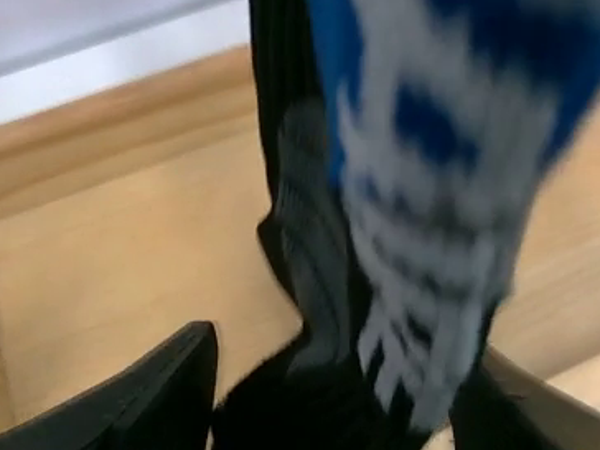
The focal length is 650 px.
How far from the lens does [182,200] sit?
1.125ft

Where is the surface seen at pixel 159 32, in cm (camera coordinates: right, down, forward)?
(-9.3, -12.7, 43.5)

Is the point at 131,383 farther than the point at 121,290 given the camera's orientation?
No

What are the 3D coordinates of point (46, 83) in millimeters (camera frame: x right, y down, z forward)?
(-159, -89, 414)

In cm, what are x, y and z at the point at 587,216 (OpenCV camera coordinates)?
(14.5, -0.4, 32.0)

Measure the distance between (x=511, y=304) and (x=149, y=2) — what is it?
0.319 meters

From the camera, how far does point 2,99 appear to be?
407 millimetres

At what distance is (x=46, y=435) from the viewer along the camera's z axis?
8.3 centimetres

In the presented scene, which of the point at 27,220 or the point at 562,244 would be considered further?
the point at 27,220

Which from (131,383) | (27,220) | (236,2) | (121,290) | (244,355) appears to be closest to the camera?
(131,383)

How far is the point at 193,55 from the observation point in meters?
0.420

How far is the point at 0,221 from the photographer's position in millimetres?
342

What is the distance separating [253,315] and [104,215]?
10.1 centimetres

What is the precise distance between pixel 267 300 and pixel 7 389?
0.123 meters

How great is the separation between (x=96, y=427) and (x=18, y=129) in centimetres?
26.5

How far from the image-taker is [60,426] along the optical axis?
8.7cm

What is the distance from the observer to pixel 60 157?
330 mm

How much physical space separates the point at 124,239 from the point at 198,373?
0.212 m

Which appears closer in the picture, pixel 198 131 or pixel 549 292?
pixel 549 292

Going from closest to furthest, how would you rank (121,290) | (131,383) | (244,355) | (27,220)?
(131,383)
(244,355)
(121,290)
(27,220)

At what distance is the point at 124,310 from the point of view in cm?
30.8

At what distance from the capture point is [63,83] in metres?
0.413

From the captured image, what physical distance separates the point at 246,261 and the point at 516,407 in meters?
0.236
